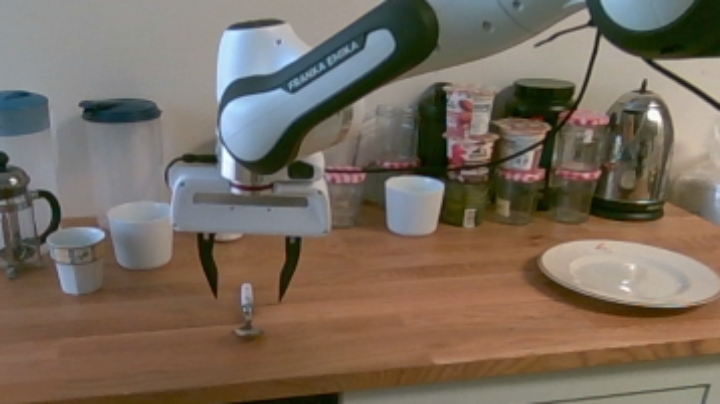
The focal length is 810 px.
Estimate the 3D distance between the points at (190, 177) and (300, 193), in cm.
13.5
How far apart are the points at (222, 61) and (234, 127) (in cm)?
13.7
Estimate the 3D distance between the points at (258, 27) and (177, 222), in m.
0.26
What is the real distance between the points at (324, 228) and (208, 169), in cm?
16.0
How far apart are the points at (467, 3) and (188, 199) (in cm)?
42.7
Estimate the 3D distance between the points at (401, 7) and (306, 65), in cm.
10.2
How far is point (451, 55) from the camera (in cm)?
70.7
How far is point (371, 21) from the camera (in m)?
0.70
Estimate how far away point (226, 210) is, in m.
0.99
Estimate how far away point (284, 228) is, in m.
1.00
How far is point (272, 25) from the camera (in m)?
0.88
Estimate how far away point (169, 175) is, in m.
0.99
